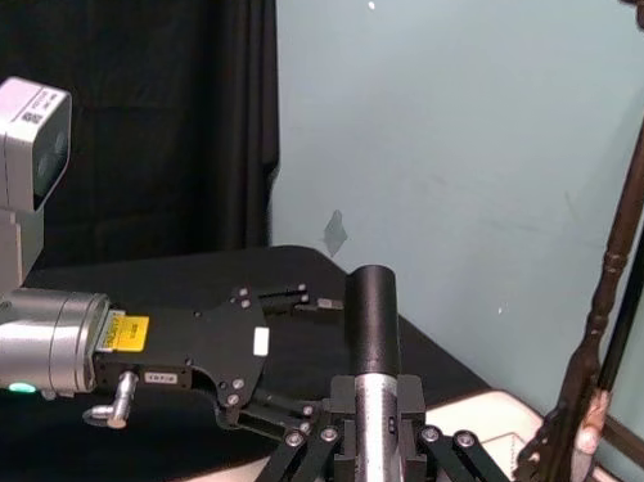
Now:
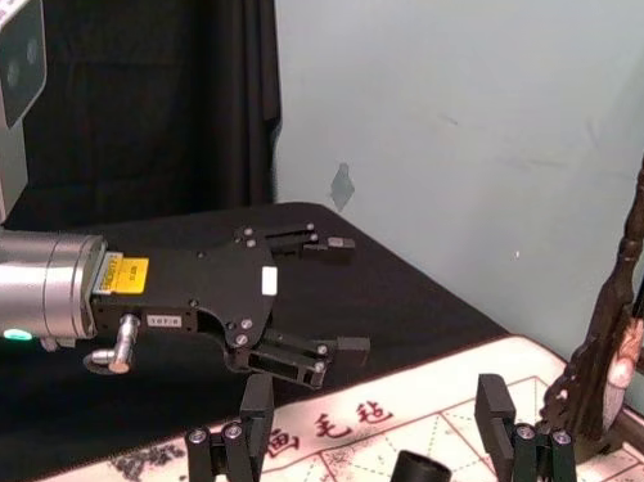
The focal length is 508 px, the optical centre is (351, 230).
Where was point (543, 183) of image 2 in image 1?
[524, 245]
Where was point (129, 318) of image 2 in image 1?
[128, 374]
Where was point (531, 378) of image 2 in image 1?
[509, 434]
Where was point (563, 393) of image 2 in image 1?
[535, 456]
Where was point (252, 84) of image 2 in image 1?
[252, 130]
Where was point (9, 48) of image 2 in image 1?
[42, 145]
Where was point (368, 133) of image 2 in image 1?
[361, 184]
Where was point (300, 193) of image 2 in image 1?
[294, 236]
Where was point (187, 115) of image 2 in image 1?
[187, 157]
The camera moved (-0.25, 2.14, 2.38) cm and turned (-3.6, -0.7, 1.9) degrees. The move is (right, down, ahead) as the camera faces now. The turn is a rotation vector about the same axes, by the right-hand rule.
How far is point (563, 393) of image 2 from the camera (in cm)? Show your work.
Same point in image 1: (535, 456)
Lens distortion: small
Corrected for the turn = (535, 456) rotated by (3.6, 0.7, -1.9) degrees = (544, 414)
Parallax in y = 414 − 393 = 21 px
Pixels from centre = 414 − 230 = 184 px
Depth = (focal length × move down − pixels from centre × move ahead) / parallax = (508 × 2.14 − 184 × 2.38) / 21 = (1087.12 − 437.92) / 21 = 649.2 / 21 = 30.9 cm
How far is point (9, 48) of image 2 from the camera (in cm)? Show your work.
Same point in image 1: (42, 145)
Lens distortion: small
Corrected for the turn = (42, 145) rotated by (3.6, 0.7, -1.9) degrees = (44, 123)
Parallax in y = 123 − 48 = 75 px
Pixels from centre = 123 − 230 = -107 px
Depth = (focal length × move down − pixels from centre × move ahead) / parallax = (508 × 2.14 − (-107) × 2.38) / 75 = (1087.12 − (-254.66)) / 75 = 1341.78 / 75 = 17.9 cm
